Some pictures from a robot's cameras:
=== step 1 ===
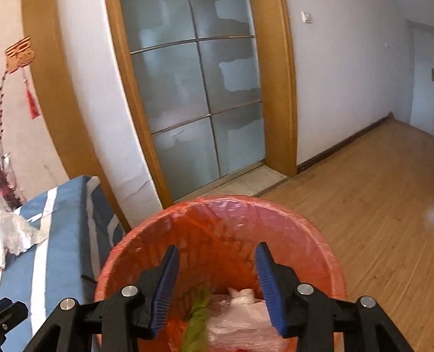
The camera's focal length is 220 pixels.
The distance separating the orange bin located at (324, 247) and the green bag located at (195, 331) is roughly 0.24 m.
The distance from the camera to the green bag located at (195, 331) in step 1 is 0.28 m.
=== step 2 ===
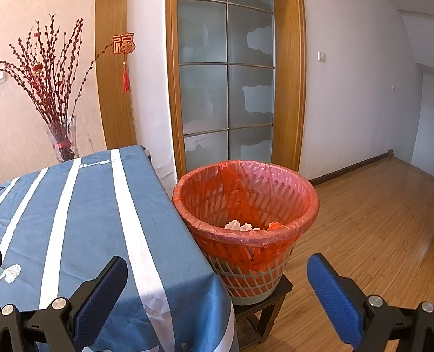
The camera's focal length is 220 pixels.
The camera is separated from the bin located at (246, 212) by 0.56 m.
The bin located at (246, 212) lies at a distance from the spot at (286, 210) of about 0.11 m.
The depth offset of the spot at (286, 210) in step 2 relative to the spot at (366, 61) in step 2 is -1.26 m.
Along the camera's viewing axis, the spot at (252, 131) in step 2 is 1.76 m out.
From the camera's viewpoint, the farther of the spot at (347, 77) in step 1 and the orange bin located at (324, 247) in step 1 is the spot at (347, 77) in step 1.
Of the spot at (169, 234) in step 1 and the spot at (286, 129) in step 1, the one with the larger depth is the spot at (286, 129) in step 1.
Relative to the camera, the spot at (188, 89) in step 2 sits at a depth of 1.39 m.
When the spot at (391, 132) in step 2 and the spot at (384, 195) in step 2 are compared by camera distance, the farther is the spot at (391, 132) in step 2.
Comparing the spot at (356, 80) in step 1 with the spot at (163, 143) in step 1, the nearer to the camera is the spot at (163, 143) in step 1.
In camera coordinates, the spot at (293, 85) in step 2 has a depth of 1.50 m.
